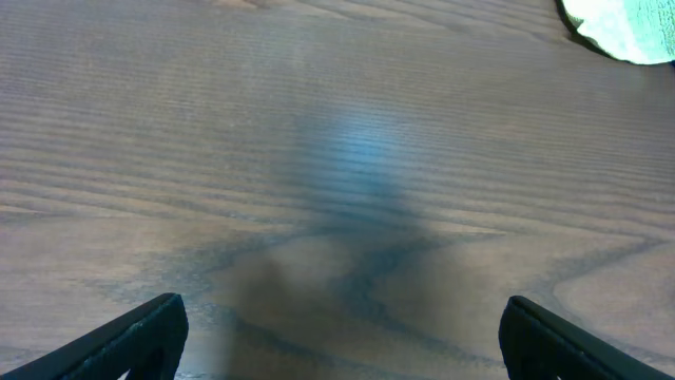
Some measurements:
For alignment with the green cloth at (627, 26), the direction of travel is right.
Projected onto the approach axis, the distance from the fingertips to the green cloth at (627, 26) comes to 11.1 inches.
